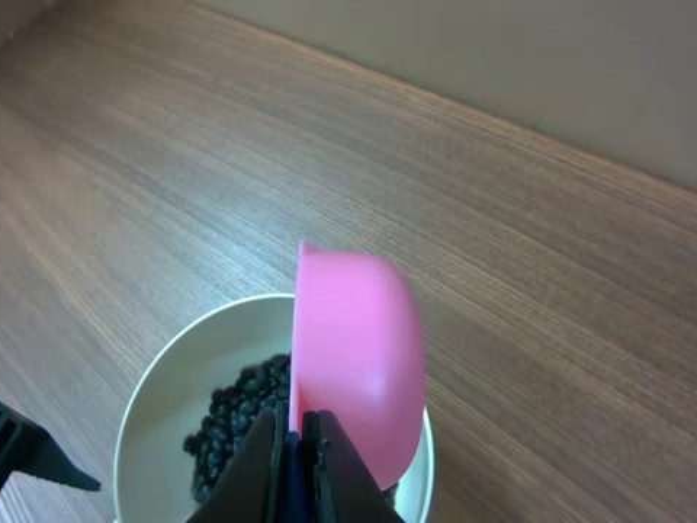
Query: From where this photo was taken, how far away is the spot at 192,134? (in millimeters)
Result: 498 millimeters
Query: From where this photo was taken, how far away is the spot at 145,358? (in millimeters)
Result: 380 millimeters
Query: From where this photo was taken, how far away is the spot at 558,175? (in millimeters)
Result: 399 millimeters
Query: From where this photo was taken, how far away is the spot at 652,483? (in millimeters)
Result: 292 millimeters
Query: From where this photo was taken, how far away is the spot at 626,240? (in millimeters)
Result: 364 millimeters
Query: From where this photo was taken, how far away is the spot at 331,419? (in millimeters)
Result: 86 millimeters
